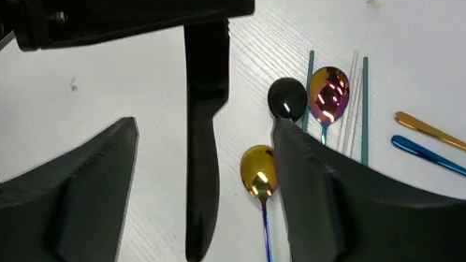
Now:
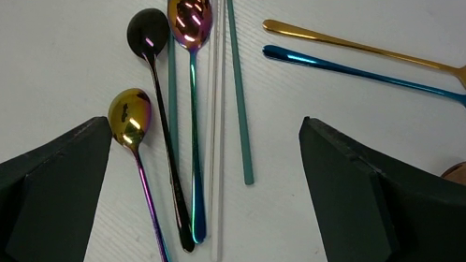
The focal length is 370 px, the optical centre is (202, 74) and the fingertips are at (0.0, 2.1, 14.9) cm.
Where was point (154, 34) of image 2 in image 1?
[293, 102]
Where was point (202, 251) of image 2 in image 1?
out of view
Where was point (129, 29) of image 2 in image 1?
[270, 92]
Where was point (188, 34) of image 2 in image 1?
[327, 110]
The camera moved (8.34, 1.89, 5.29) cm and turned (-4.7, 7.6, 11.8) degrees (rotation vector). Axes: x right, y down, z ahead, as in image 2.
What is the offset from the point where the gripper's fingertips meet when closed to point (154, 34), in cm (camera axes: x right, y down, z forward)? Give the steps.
Same point in image 1: (293, 102)
Lens distortion: small
Without the rotation = (293, 102) rotated by (4.7, -7.6, -11.8) degrees = (243, 58)
Shift in x = 243 - 154 = 89 px
Pixels from centre = 243 - 202 = 41 px
Depth = (focal length × move right - pixels from centre × move ahead) / shift = (370 × 8.34 - 41 × 5.29) / 89 = (3085.8 - 216.89) / 89 = 2868.91 / 89 = 32.2 cm
Right of the camera = (x - centre x) × depth / focal length = (154 - 202) × 32.2 / 370 = -4.2 cm
Down from the camera = (y - centre y) × depth / focal length = (34 - 74) × 32.2 / 370 = -3.5 cm
From the fingertips = (right, down, depth) - fingertips = (-4.2, -3.5, 32.2) - (0.0, 2.1, 14.9) = (-4.2, -5.6, 17.3) cm
Between the fingers? no
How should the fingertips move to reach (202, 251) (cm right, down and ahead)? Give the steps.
Same point in image 1: out of view, so can't triangulate
Depth ≈ 28.4 cm
Right of the camera = (x - centre x) × depth / focal length = (202 - 202) × 28.4 / 370 = 0.0 cm
Down from the camera = (y - centre y) × depth / focal length = (251 - 74) × 28.4 / 370 = 13.6 cm
From the fingertips = (right, down, depth) - fingertips = (0.0, 13.6, 28.4) - (0.0, 2.1, 14.9) = (0.0, 11.5, 13.5) cm
Between the fingers? no
